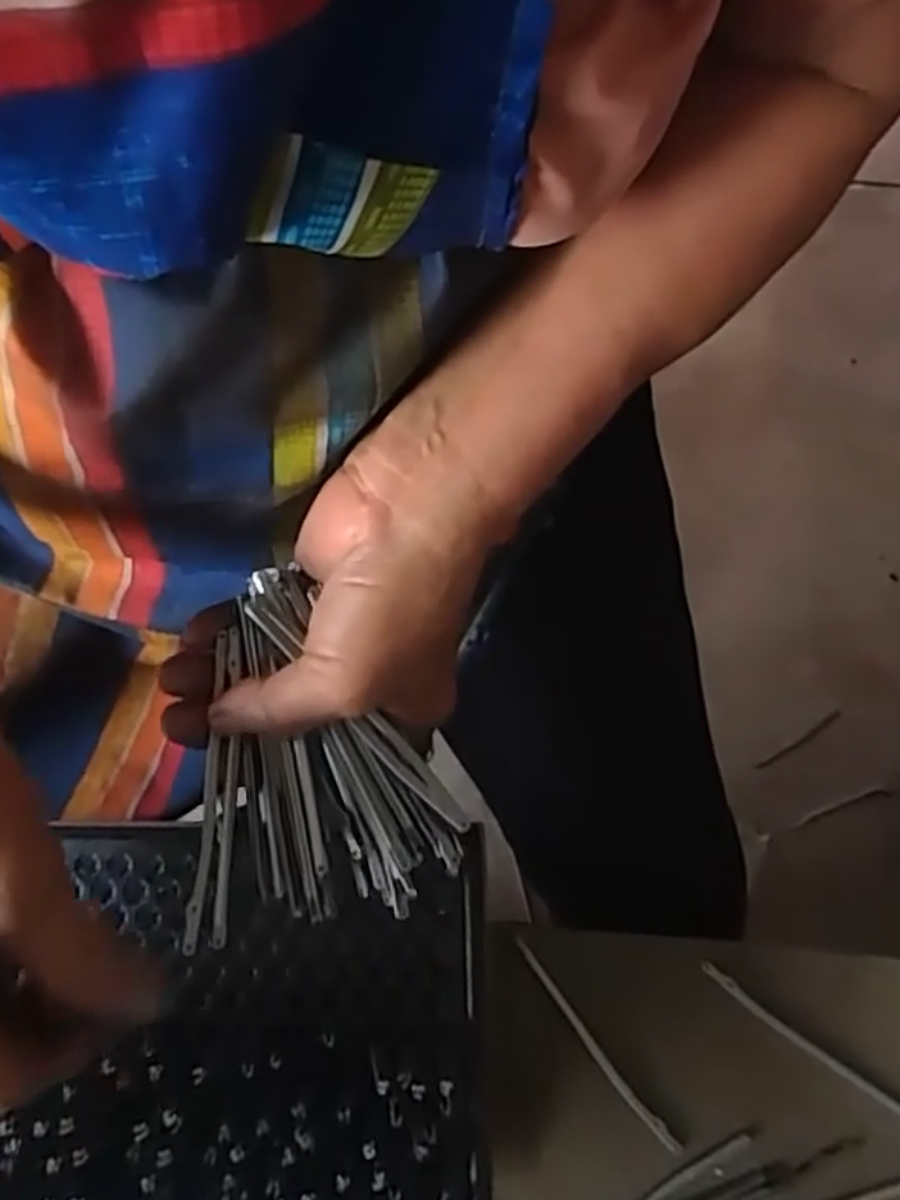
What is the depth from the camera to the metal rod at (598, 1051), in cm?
39.3
